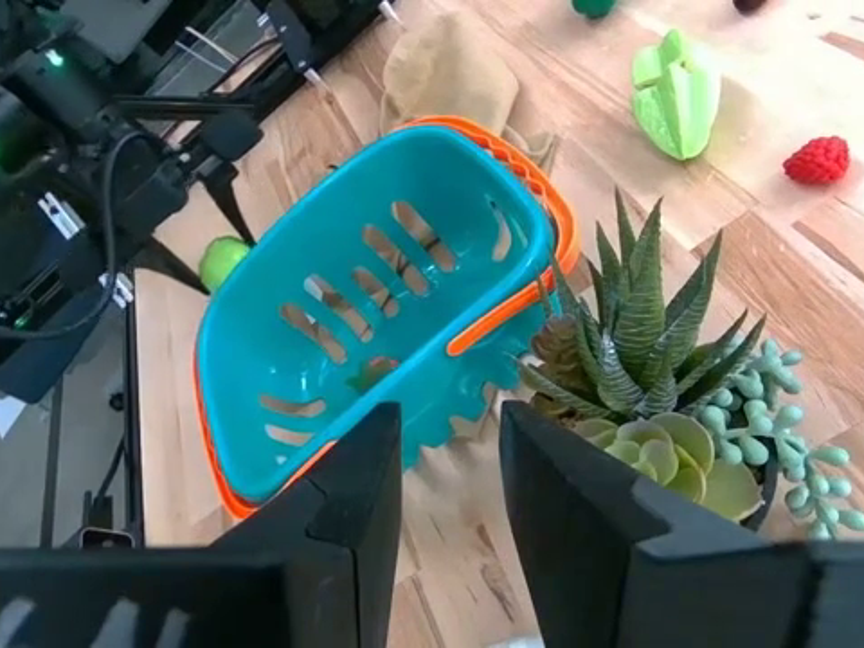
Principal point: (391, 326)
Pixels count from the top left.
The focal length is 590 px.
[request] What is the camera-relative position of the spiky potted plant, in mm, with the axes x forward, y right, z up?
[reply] (213, 97, -26)
